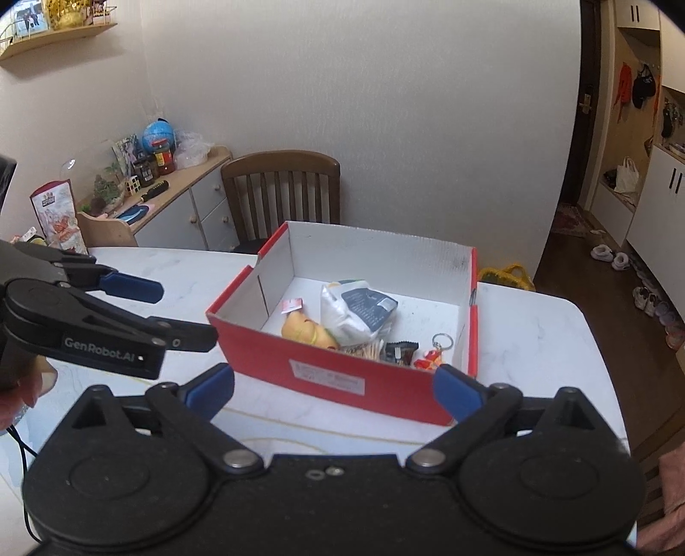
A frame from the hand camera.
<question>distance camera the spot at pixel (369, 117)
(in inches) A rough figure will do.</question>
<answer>Depth: 38 in.</answer>
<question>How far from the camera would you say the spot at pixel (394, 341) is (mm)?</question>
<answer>Maybe 430 mm.</answer>
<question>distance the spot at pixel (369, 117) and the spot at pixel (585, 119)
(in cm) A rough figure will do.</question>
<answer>Roughly 241 cm in a straight line.</answer>
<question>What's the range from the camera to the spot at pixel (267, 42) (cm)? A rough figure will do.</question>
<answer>Approximately 83 cm.</answer>
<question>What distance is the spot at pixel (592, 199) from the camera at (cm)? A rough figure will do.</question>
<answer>The camera is 213 cm from the spot at pixel (592, 199).</answer>
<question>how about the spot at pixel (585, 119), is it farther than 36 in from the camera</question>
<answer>yes</answer>
